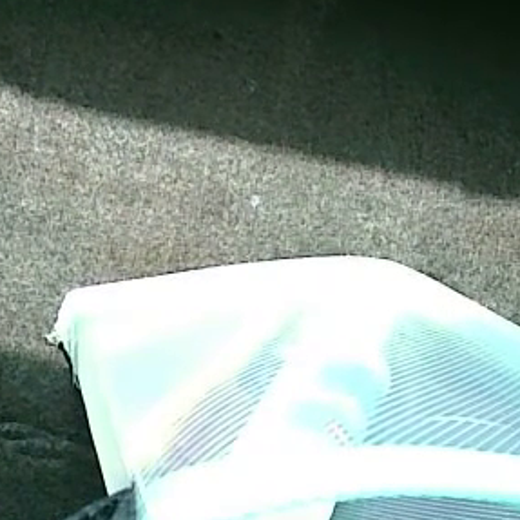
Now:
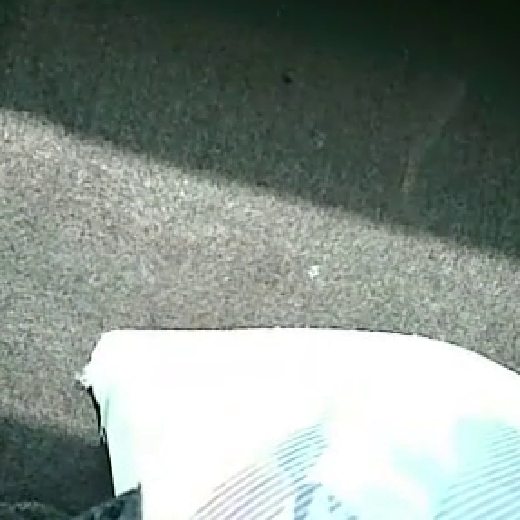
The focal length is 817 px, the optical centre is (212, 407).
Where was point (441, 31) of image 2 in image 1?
out of view
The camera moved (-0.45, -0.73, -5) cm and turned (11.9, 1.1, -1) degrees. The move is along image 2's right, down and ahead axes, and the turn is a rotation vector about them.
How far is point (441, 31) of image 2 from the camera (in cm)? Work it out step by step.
In image 1: out of view, so can't triangulate
Depth ~ 28.3 cm
